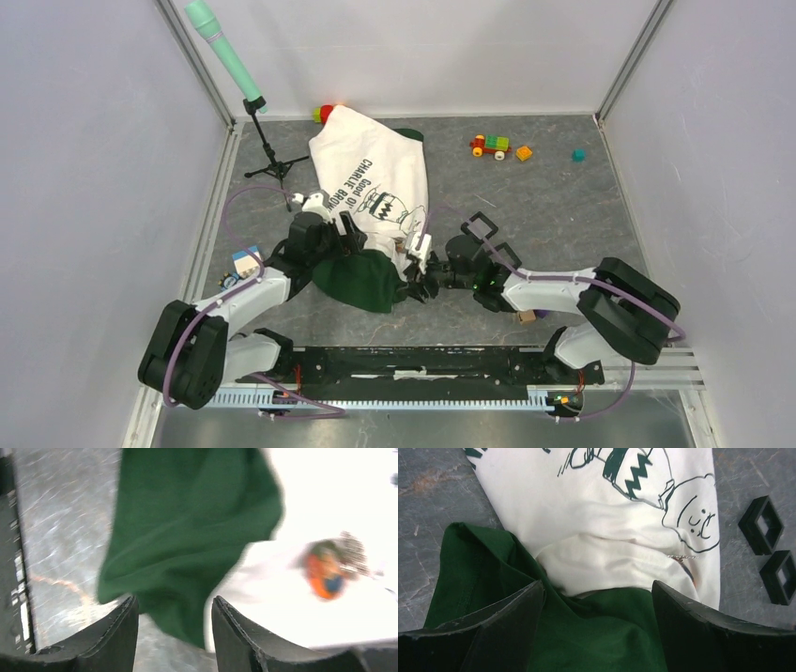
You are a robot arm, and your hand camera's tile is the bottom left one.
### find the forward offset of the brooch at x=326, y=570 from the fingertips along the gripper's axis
3.9 cm.

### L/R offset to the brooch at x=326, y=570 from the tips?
Right by 11.1 cm.

